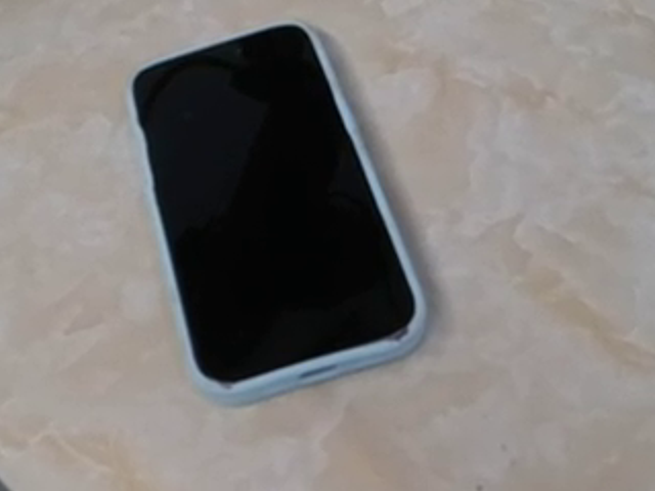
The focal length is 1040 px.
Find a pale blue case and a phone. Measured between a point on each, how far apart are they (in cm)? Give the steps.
Pale blue case: pixel (394, 346), depth ≈ 31.2 cm
Phone: pixel (295, 289), depth ≈ 32.5 cm
Offset in the image plane ≈ 3.4 cm
Depth offset = 32.5 − 31.2 = 1.3 cm
Total distance = √(offset in the image plane² + depth offset²) = √(3.4² + 1.3²) = 3.6 cm
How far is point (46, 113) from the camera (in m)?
0.402
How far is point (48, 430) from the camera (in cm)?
32.6
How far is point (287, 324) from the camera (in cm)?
31.9
